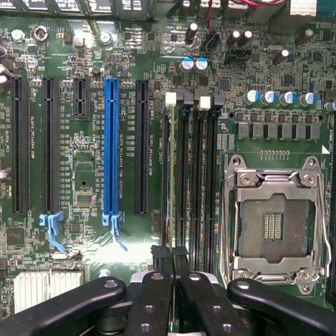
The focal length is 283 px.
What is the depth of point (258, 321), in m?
0.096
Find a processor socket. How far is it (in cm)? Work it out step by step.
Pixel: (277, 222)
Endpoints: (222, 223), (325, 226)
Span in the image = √((325 - 222)² + (226 - 223)²) = 103 px
True span ≈ 7.7 cm
Depth = focal length · true span / span in the image = 283 · 7.7 / 103 = 21.2 cm
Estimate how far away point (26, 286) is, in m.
0.191
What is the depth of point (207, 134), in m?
0.200
